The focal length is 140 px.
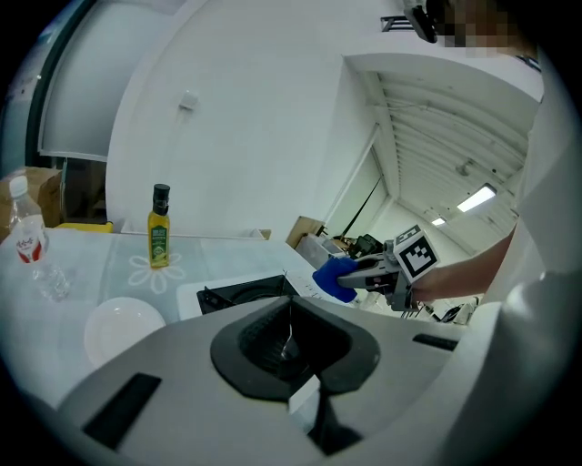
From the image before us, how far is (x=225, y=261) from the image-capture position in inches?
16.32

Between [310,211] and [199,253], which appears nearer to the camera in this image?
[199,253]

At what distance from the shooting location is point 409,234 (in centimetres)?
19.8

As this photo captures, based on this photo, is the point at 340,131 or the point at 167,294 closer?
the point at 167,294

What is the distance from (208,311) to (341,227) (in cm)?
339.1

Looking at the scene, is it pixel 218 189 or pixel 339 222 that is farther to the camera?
pixel 339 222

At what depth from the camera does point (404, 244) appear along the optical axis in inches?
7.21

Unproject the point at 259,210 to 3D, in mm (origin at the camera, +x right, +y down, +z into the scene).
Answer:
(-266, -182, 1218)

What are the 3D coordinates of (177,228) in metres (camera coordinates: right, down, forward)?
(-0.808, -0.013, 0.837)

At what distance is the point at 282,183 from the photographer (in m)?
1.204

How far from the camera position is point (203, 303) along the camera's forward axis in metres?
0.193

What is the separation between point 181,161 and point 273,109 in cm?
69.7

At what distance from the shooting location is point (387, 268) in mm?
210

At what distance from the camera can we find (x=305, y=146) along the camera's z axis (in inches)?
43.79

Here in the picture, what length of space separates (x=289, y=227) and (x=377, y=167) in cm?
269.4

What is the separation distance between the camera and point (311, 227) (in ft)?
6.192

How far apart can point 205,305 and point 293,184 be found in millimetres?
1247

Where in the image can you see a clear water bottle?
(27, 239)
